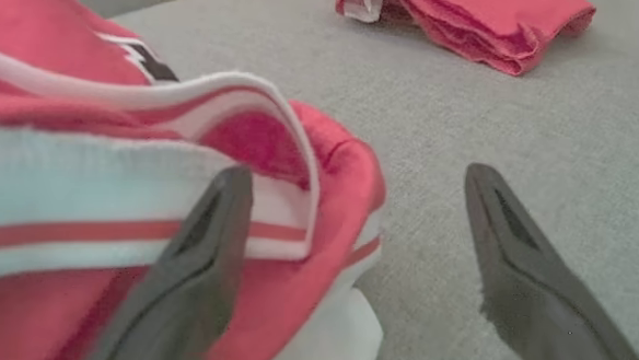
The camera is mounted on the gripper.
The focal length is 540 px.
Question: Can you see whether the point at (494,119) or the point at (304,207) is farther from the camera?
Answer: the point at (494,119)

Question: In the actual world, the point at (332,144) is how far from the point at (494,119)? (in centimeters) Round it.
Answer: about 14 cm

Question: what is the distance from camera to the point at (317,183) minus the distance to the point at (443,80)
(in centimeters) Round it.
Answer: about -15 cm

